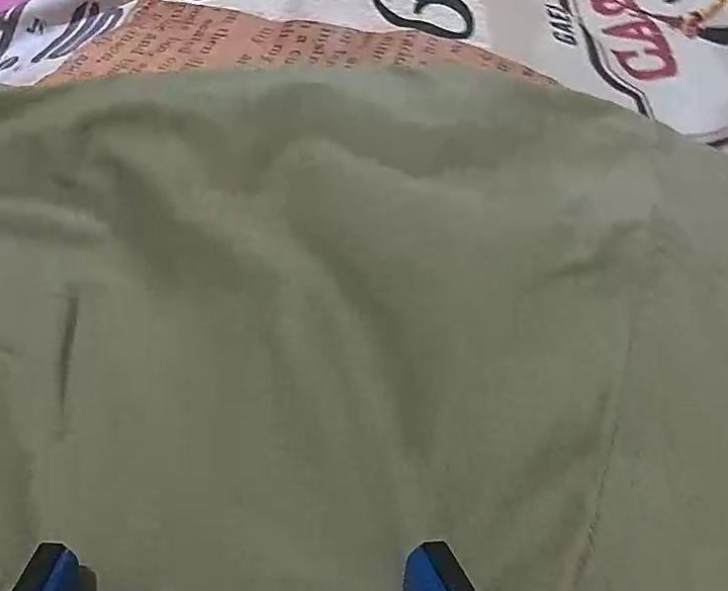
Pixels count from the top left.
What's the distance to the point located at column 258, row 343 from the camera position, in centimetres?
14
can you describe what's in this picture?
a wrinkled olive green piece of fabric, maybe a garment, fills most of the view. behind it at the top is a printed surface with lettering in black and red on white and brown areas. two black and blue gripper tips poke in at the bottom edge.
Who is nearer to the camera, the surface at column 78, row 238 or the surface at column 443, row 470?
surface at column 443, row 470
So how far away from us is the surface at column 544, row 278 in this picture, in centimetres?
16
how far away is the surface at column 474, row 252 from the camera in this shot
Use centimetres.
16
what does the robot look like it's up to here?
probably handling or folding cloth
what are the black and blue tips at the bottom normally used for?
gripping and picking things up
